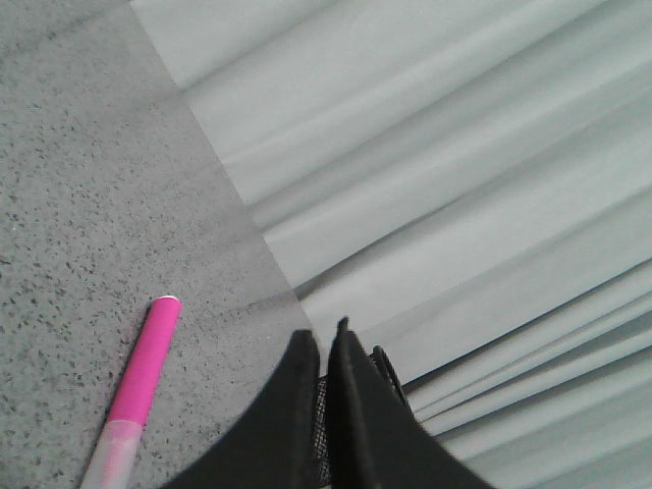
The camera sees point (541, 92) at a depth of 61.5 cm.
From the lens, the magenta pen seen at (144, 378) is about 23.0 cm away.
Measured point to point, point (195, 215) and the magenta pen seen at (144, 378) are 22.0 cm apart.
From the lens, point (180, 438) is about 26.1 cm away.
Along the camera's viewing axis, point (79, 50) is 36.0 cm out.
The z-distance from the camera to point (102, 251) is 26.7 cm.
